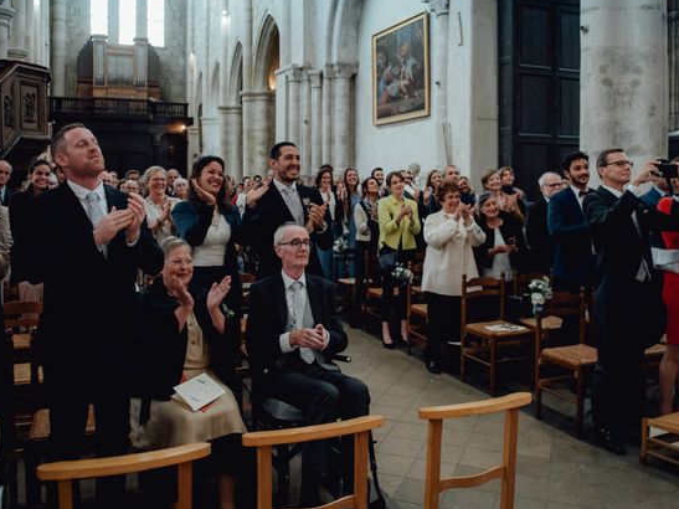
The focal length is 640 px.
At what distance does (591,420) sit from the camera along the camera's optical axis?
461cm

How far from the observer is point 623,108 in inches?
270

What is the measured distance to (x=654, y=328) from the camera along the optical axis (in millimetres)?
4104

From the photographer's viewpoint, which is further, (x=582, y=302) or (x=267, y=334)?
(x=582, y=302)

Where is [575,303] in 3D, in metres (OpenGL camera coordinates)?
(1.86, -0.39, -5.05)

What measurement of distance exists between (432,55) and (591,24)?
4485 mm

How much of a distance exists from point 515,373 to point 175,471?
369 centimetres

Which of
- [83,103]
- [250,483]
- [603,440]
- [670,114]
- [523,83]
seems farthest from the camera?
[83,103]

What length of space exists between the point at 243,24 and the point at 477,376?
17052 mm

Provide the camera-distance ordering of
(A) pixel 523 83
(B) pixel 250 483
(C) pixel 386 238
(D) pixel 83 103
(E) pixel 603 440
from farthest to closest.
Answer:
(D) pixel 83 103 → (A) pixel 523 83 → (C) pixel 386 238 → (E) pixel 603 440 → (B) pixel 250 483

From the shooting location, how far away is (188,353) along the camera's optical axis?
3382 mm

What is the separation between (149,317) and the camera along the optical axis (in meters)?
3.16

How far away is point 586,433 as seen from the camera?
4.35 metres

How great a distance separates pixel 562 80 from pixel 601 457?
7617 mm

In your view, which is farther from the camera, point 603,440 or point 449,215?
point 449,215

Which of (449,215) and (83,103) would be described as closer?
(449,215)

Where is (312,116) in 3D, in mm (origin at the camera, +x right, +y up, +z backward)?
(-651, 3298, -15226)

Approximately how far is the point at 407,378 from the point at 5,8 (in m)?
11.5

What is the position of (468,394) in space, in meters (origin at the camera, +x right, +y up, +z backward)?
(1.05, -1.14, -5.25)

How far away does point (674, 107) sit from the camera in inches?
510

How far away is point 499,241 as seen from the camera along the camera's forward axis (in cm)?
606

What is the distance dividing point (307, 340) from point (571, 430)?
7.27ft

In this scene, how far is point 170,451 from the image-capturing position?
172 centimetres
